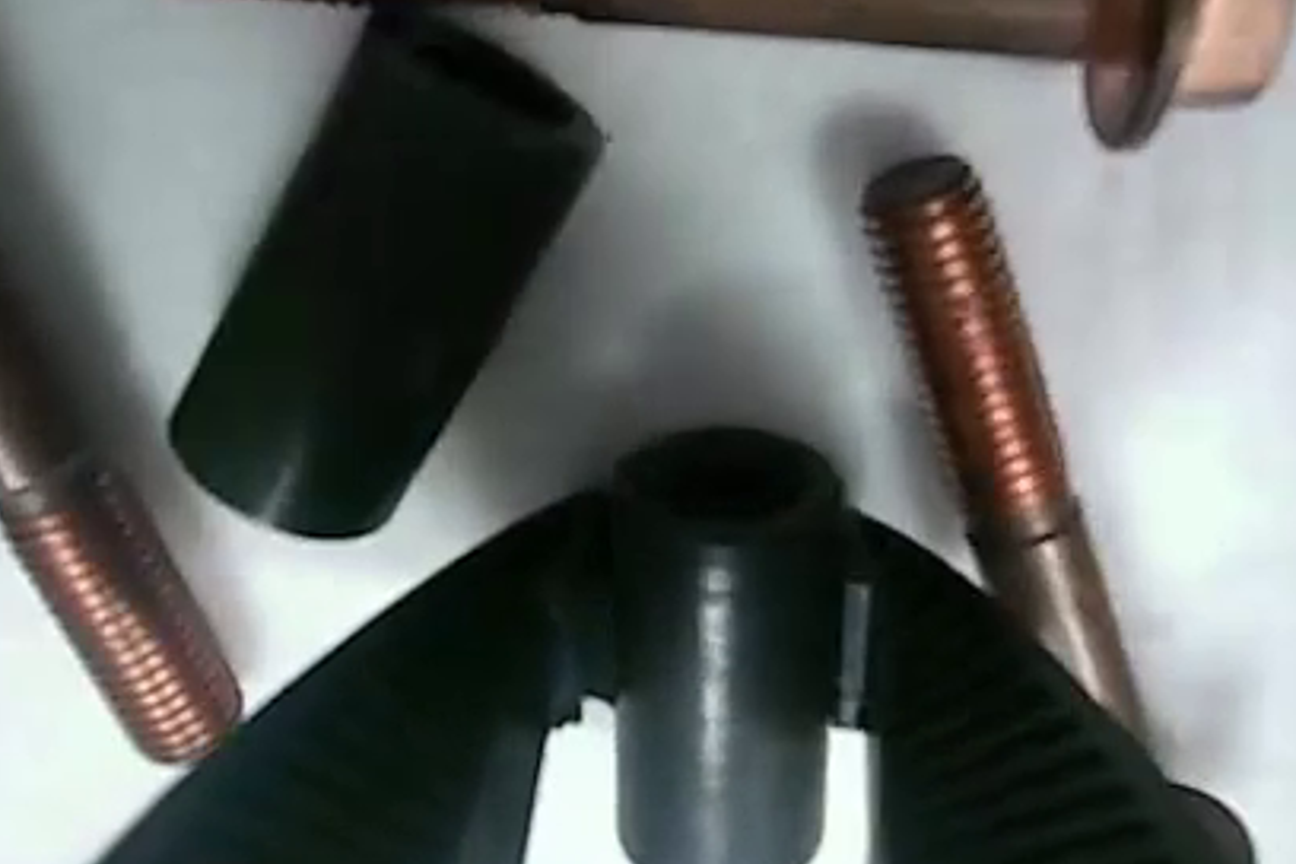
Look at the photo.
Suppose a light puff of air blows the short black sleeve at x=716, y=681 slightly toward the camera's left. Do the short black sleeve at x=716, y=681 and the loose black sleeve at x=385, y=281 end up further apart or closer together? Closer together.
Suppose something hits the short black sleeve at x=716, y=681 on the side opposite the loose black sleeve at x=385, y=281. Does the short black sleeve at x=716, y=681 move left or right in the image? Left.
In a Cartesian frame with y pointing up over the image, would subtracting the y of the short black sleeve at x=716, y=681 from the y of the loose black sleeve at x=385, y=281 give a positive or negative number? Positive.
